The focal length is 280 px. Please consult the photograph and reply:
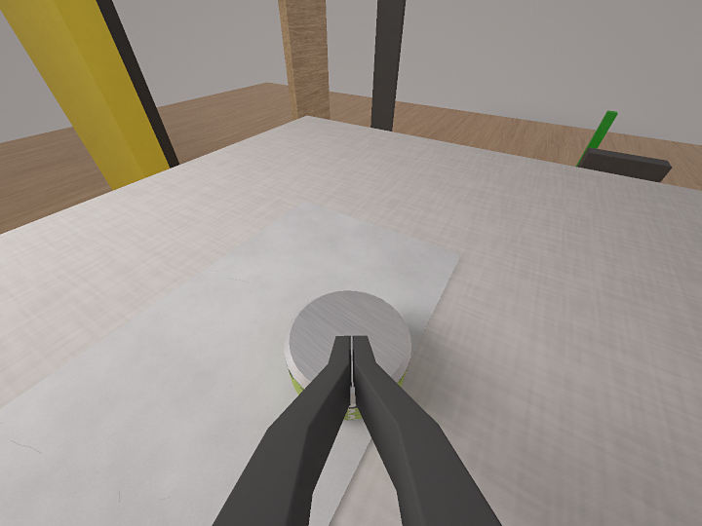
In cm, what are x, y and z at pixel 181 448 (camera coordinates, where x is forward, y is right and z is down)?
(16.5, -10.1, 11.1)

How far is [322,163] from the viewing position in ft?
1.57

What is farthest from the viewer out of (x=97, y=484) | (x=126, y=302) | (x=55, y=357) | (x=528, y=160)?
(x=528, y=160)

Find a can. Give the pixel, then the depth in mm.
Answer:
[345,319], 193 mm

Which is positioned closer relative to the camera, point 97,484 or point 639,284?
point 97,484

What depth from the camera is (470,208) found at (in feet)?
1.22

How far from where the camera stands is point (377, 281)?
0.27m

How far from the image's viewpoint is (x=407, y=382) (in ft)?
0.65

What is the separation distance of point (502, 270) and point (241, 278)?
0.26 meters

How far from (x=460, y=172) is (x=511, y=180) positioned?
0.252ft

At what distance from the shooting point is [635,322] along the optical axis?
0.24 meters

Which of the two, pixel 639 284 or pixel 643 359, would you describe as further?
pixel 639 284

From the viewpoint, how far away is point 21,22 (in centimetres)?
118.8

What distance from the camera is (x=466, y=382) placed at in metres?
0.20

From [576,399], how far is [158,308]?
0.33 m

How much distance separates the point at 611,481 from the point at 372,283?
197mm

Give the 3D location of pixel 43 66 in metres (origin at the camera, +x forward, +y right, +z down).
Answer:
(1.315, -1.455, -0.930)

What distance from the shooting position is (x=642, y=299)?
258 mm
